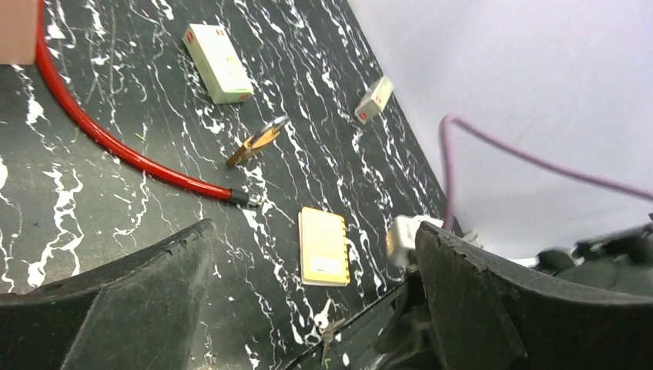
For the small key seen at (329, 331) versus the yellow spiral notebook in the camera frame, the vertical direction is down.
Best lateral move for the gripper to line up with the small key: right.
